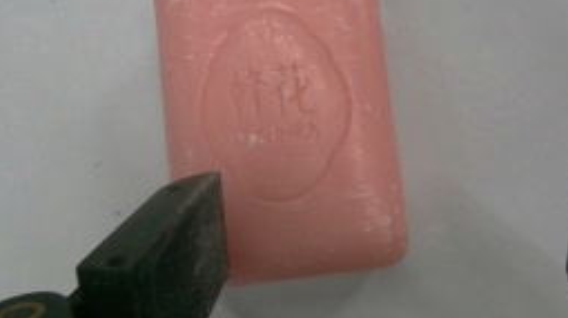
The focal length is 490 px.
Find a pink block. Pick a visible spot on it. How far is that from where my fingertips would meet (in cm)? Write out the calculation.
Where the fingertips would meet: pixel (397, 214), depth ~ 11.2 cm
Pink block: pixel (279, 116), depth ~ 10.2 cm
Ahead = object depth - fingertip depth = 10.2 - 11.2 = -1.0 cm
Right of the fingertips ~ -2.6 cm
Down from the fingertips ~ -2.1 cm
Distance = sqrt(ahead**2 + right**2 + down**2) = sqrt((-1.0)**2 + (-2.6)**2 + (-2.1)**2) = 3.5 cm
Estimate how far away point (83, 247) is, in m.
0.129
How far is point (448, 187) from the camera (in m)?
0.132
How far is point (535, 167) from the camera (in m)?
0.133
